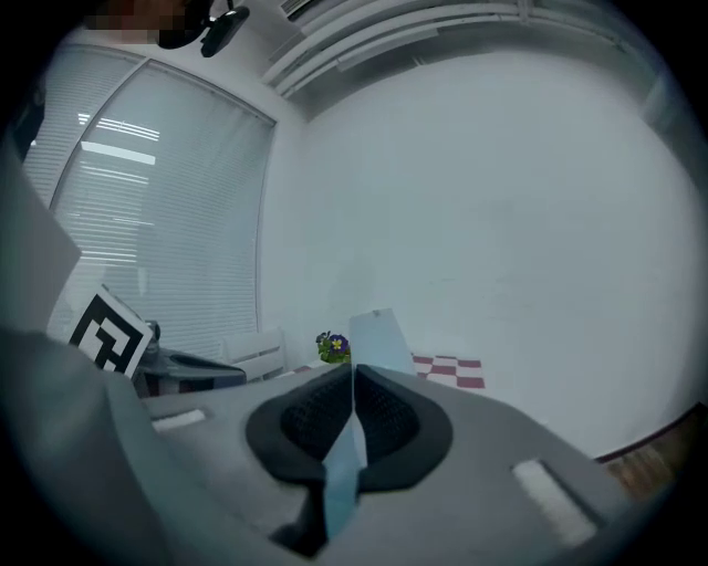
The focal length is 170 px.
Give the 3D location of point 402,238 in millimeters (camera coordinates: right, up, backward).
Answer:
(205, 202, -711)

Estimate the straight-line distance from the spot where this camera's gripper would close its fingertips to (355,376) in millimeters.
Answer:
11

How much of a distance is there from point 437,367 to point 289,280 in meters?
0.912

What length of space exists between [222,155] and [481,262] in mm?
1381

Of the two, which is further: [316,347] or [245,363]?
[316,347]

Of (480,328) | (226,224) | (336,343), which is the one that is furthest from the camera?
(226,224)

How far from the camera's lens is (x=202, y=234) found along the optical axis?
2.015 feet

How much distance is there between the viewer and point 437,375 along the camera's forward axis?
0.457 m

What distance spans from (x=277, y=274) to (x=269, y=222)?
317 millimetres

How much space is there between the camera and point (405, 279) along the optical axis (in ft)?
2.304

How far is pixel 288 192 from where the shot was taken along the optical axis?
1015mm

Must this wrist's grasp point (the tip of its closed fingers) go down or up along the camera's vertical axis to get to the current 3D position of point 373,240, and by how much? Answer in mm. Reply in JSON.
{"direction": "up", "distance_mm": 262}

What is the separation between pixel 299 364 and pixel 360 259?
2.586 feet

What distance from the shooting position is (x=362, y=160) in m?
0.820

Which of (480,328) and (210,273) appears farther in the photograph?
(210,273)

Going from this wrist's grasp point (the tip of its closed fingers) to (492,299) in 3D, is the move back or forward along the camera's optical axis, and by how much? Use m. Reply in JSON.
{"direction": "forward", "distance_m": 0.411}

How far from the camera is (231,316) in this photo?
2.364 ft

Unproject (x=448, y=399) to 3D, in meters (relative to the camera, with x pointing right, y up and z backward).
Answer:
(0.041, -0.051, -0.060)

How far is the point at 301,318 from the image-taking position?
1062mm

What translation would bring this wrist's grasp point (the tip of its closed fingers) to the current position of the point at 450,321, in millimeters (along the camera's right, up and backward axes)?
(380, -93, -492)

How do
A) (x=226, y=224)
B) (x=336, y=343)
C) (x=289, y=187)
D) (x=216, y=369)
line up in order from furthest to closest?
(x=289, y=187) > (x=226, y=224) > (x=336, y=343) > (x=216, y=369)

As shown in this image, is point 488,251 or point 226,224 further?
point 226,224

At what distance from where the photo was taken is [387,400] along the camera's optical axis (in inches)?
2.87

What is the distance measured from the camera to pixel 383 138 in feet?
2.463

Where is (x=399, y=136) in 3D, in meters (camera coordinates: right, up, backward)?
(0.233, 0.781, -0.700)

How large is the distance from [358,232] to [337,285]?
0.301 meters

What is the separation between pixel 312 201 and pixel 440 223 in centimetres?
80.5
